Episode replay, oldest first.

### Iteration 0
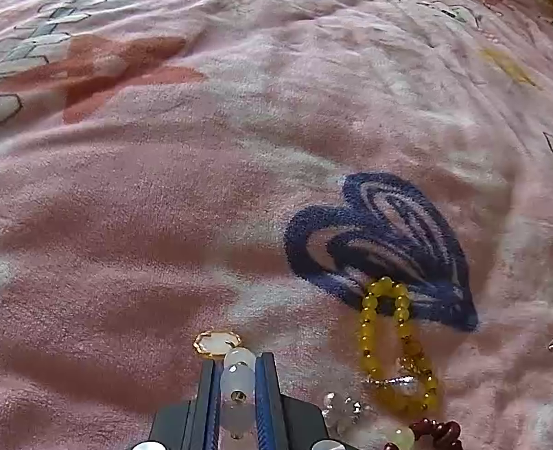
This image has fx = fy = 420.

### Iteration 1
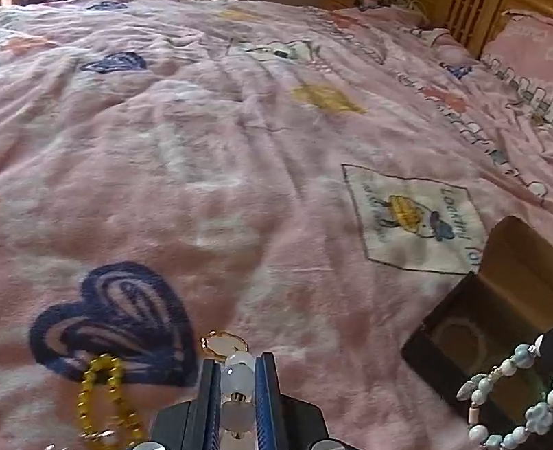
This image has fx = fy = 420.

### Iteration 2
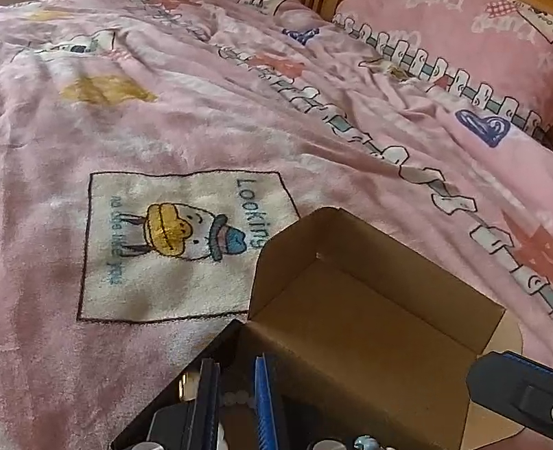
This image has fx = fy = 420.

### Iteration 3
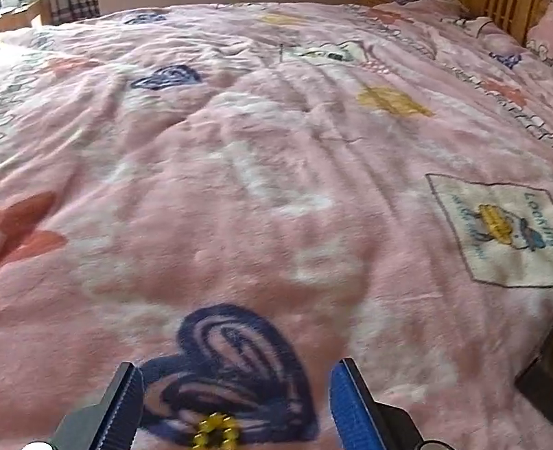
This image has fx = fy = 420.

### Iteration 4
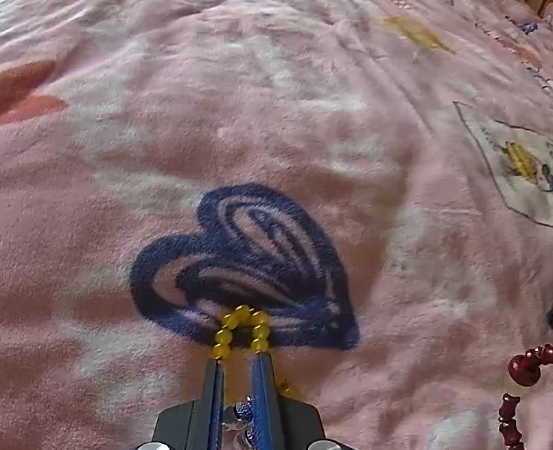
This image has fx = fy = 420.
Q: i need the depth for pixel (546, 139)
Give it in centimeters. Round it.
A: 44
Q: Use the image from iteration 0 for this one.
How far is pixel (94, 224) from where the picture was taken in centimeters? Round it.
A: 20
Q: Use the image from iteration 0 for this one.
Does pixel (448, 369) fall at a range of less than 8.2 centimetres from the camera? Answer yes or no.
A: No
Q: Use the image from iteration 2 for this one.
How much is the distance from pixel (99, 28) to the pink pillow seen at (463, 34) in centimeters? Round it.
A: 78
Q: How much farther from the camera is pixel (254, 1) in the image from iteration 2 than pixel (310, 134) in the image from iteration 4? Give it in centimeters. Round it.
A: 84
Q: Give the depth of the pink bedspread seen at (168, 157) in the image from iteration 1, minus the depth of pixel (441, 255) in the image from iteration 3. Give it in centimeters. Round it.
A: 10
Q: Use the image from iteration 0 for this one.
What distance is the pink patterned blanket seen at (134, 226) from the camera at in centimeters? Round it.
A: 21
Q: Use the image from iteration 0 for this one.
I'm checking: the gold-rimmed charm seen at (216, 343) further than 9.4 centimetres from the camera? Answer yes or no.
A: Yes
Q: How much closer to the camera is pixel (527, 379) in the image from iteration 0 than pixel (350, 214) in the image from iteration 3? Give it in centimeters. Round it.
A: 19
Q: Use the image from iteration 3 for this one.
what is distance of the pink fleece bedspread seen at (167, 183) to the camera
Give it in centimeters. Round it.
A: 42
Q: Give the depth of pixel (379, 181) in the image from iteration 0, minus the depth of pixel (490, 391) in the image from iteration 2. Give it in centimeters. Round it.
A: 16
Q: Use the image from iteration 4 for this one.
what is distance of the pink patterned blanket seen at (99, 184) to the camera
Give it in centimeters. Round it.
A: 24
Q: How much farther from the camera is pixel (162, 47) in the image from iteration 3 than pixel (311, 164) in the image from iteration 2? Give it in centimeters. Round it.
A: 37
